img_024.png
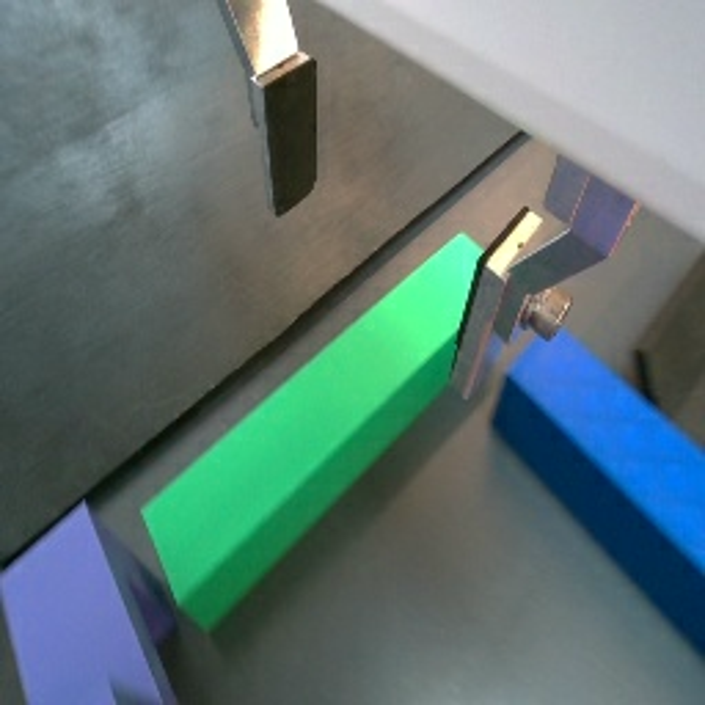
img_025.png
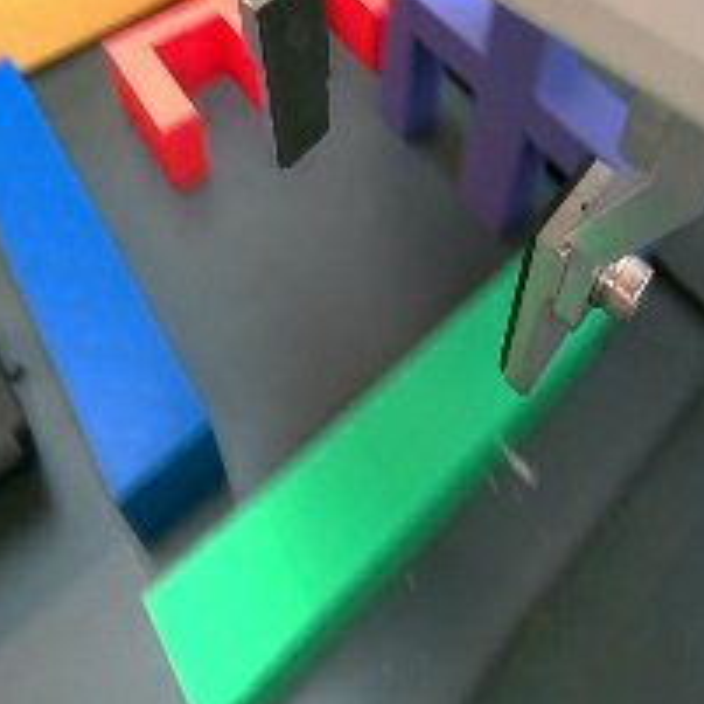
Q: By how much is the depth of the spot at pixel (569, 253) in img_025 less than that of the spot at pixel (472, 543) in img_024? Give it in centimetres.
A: 9.6 centimetres.
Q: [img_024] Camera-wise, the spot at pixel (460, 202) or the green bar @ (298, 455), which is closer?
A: The green bar @ (298, 455).
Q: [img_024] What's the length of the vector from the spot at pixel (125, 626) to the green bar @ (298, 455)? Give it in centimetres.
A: 8.1 centimetres.
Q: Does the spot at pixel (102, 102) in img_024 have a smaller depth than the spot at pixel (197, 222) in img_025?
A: Yes.
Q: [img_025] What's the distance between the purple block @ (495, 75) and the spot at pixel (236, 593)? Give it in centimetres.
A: 19.5 centimetres.
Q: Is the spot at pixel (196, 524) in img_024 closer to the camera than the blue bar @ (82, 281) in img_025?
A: Yes.
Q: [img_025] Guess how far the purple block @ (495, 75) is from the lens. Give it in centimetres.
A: 24.4 centimetres.
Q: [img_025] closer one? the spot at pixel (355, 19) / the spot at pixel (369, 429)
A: The spot at pixel (369, 429).
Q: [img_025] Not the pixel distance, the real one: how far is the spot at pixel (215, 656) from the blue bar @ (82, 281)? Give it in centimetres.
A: 12.6 centimetres.
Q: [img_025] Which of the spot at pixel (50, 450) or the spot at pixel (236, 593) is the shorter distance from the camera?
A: The spot at pixel (236, 593).
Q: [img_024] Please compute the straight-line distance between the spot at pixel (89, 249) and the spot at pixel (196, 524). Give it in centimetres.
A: 12.3 centimetres.
